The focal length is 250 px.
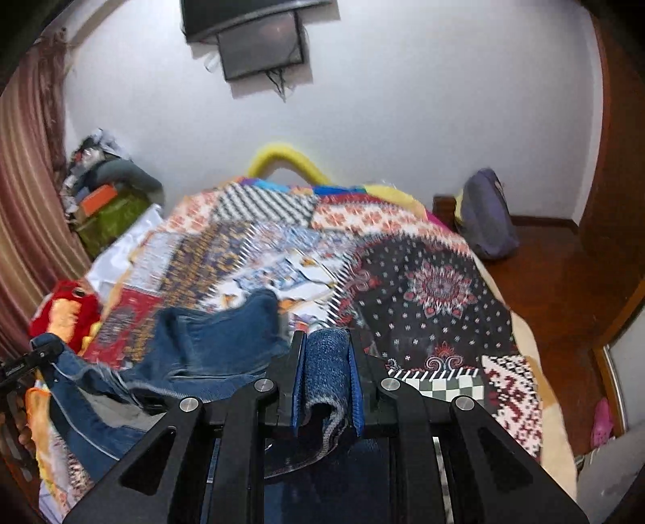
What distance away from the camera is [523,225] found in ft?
4.18

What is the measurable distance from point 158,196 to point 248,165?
75.0cm

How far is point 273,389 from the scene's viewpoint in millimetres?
72

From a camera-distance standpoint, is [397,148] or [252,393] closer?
[252,393]

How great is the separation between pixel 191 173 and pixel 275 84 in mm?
751

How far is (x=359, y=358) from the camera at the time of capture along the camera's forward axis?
9.3cm

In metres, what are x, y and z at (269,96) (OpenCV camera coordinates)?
(-0.276, -0.869, 0.982)

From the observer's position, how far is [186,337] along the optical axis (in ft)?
0.83

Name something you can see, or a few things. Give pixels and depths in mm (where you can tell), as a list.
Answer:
- jacket [218, 343]: 239 mm
- dark bag [484, 218]: 1047 mm
- screen [258, 44]

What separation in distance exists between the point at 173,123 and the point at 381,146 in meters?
1.20

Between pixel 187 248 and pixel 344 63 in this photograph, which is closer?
pixel 187 248

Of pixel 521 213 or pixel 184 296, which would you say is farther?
pixel 521 213

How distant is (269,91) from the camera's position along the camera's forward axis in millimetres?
961

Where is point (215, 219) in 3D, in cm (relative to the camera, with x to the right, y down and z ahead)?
(-24.9, -11.9, 51.3)

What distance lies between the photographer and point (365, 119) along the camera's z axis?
104.1 centimetres

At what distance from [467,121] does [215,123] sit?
4.396 ft

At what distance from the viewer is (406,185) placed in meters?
1.27

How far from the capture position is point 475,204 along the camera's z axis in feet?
3.53
